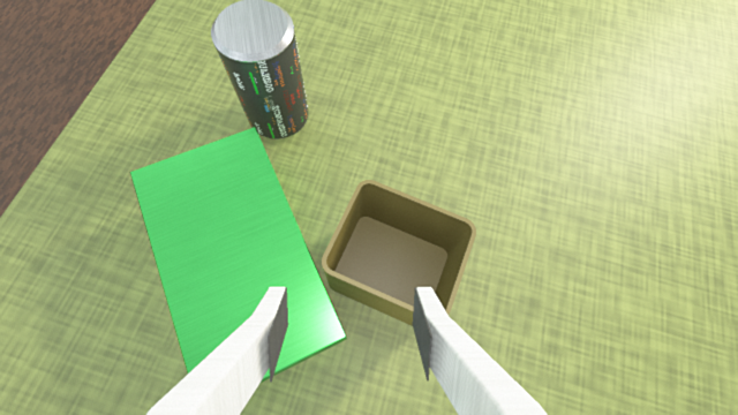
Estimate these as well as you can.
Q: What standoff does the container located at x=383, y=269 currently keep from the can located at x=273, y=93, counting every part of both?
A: 4.5 inches
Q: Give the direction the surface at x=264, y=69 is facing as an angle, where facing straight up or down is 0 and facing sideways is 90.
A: 90°
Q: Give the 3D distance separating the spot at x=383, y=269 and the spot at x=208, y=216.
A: 6.3 inches
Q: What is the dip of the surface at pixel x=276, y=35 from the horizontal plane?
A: 1°
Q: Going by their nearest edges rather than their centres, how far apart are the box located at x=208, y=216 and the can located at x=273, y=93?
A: 1.0 inches
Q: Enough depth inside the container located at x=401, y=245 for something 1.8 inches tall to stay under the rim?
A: yep
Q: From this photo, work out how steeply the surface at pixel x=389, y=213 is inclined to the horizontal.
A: 90°
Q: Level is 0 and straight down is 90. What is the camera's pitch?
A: 69°
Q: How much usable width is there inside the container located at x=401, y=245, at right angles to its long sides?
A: 3.0 inches
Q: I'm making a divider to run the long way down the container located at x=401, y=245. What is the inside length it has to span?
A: 3.7 inches
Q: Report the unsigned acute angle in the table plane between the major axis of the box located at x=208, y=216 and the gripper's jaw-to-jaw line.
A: 64°
